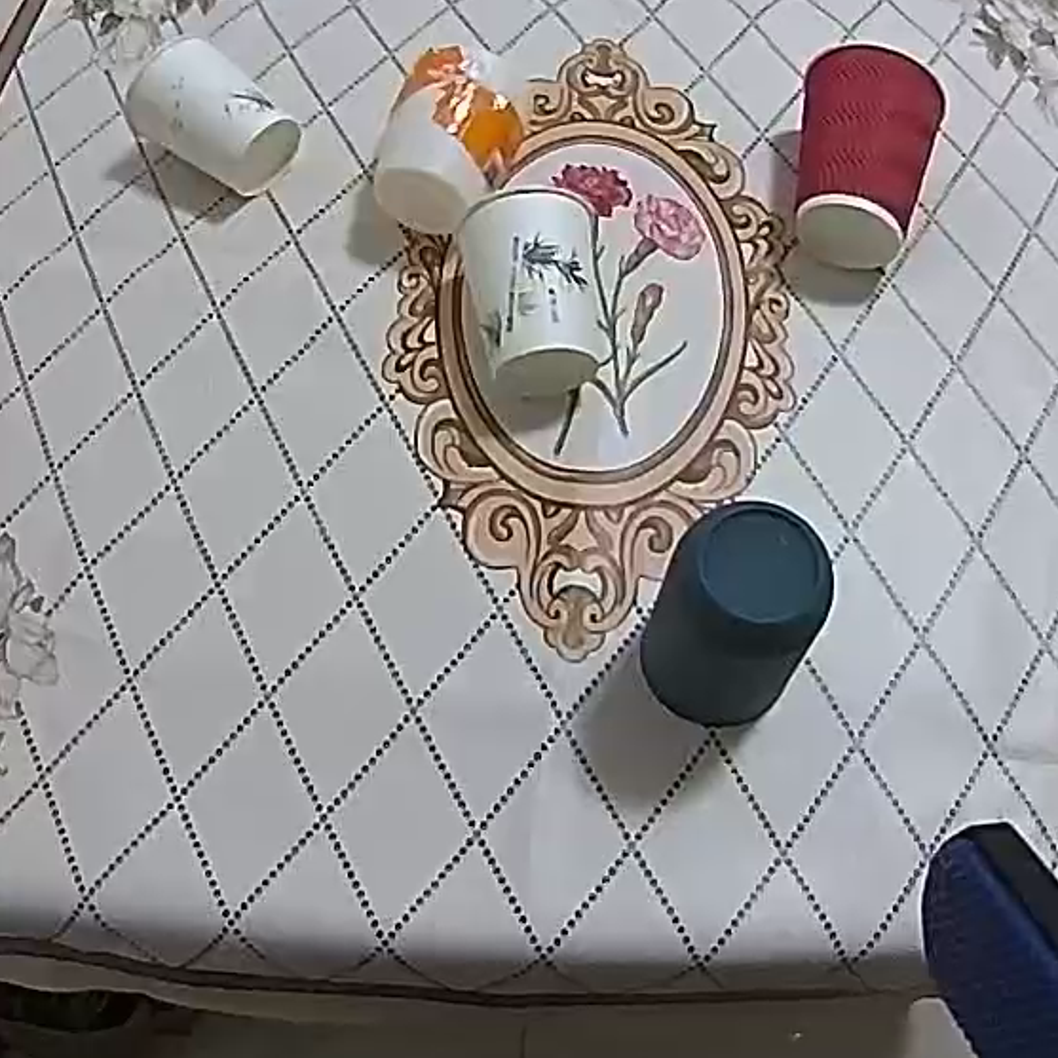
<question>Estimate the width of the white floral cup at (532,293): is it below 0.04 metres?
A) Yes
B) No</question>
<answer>B)</answer>
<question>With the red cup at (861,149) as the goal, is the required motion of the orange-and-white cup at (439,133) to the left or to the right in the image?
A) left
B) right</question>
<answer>B)</answer>
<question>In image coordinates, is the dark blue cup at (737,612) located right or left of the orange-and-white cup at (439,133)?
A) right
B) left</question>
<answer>A)</answer>
